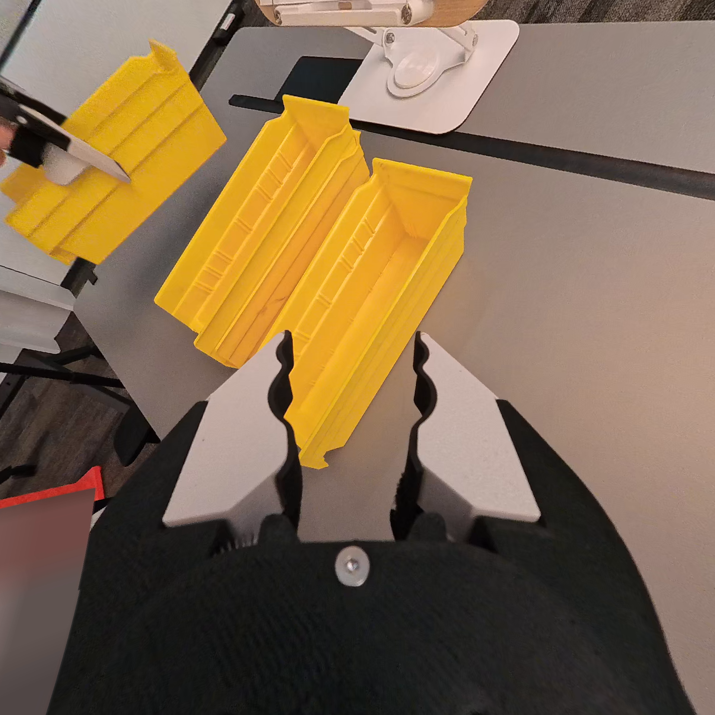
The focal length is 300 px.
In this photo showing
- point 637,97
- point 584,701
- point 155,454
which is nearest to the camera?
point 584,701

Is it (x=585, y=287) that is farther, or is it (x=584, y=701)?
(x=585, y=287)

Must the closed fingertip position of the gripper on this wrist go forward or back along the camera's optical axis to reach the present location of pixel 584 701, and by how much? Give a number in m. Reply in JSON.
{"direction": "back", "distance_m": 0.116}

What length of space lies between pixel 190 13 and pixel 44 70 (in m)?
1.049

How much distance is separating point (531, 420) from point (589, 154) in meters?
0.283

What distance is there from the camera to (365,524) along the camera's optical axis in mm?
318

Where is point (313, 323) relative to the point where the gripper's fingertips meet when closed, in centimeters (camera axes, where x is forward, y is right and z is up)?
(18.1, -4.8, 2.5)

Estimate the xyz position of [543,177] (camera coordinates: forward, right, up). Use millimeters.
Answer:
(325, 202, 195)

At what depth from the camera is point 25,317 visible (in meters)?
2.131

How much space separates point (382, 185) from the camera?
0.315 metres

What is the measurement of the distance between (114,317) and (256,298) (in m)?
0.493

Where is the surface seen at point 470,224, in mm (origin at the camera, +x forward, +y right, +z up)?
(348, 131, 154)

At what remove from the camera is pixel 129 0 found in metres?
1.924

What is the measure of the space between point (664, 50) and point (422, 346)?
45.6 cm

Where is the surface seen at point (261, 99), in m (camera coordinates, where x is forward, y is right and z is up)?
(0.581, -0.186, 0.499)

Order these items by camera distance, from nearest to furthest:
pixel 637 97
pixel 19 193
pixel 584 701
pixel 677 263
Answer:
pixel 584 701 → pixel 677 263 → pixel 637 97 → pixel 19 193

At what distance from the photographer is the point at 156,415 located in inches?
19.60

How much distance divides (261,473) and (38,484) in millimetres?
2834

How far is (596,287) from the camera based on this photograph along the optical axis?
282mm

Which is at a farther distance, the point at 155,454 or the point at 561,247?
the point at 561,247

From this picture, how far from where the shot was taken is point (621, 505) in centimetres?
24.0

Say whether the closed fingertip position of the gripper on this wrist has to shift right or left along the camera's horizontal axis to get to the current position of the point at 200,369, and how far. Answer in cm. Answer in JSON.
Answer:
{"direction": "left", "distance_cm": 24.8}

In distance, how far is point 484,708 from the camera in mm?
37

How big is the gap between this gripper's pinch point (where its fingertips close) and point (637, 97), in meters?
0.408

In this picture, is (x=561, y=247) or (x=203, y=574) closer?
(x=203, y=574)

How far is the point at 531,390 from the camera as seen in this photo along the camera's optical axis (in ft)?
0.931

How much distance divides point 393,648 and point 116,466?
216.4cm
